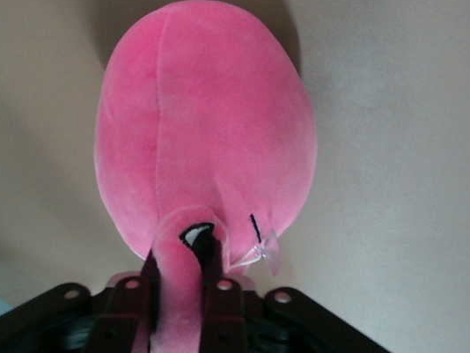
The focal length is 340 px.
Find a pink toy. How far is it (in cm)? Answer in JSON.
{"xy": [206, 132], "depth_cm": 15.5}
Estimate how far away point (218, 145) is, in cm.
15.4
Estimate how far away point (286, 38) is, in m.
0.224
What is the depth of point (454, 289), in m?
0.384
